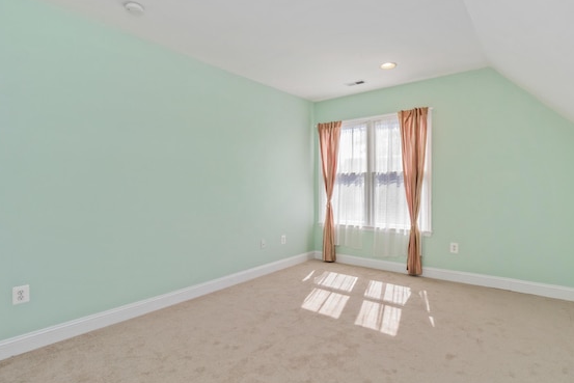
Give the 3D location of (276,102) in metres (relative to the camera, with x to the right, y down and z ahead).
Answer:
(-0.14, -1.26, 4.45)

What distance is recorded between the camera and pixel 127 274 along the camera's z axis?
9.46ft

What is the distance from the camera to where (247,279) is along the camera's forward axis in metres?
3.94

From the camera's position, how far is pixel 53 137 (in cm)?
250

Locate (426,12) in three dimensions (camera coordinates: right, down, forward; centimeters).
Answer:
(111, -142, 244)

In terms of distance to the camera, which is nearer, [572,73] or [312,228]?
[572,73]

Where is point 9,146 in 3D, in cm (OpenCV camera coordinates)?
(-195, -31, 231)

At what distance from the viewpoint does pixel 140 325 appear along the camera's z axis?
107 inches

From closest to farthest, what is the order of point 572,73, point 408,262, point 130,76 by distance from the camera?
1. point 572,73
2. point 130,76
3. point 408,262

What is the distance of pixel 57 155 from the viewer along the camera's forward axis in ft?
8.28

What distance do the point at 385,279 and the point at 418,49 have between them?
2.65 m

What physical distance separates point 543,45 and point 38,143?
361cm

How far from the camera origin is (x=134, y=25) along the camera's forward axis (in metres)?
2.80

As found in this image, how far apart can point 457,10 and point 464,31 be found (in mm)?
390

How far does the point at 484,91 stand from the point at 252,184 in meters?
2.99

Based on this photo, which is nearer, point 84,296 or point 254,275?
point 84,296

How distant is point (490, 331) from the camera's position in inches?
93.9

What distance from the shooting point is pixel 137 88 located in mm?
2996

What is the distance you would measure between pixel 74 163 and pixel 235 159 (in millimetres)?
1673

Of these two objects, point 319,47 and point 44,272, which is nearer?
point 44,272

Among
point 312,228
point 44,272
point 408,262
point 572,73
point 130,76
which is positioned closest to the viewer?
point 572,73

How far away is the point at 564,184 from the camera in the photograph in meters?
3.04

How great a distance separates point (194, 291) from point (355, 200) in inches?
100
